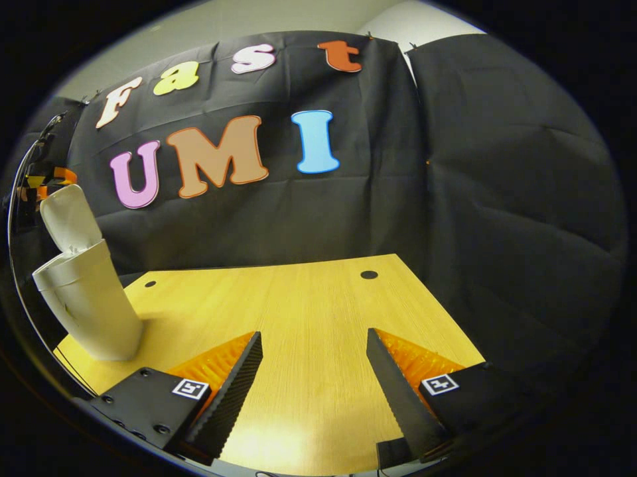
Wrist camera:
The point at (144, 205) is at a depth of 71.1 centimetres.
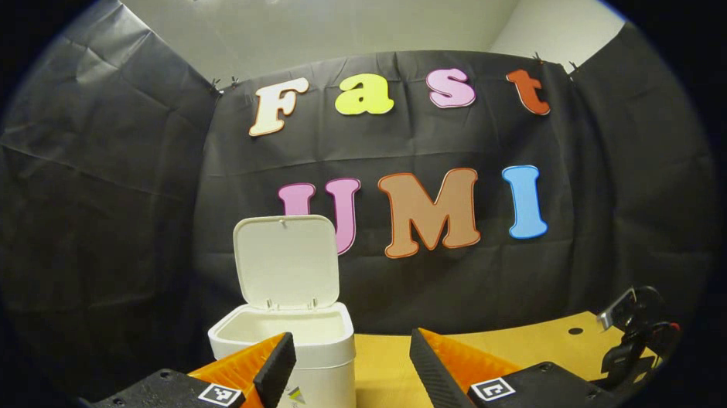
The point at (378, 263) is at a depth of 79.5 centimetres.
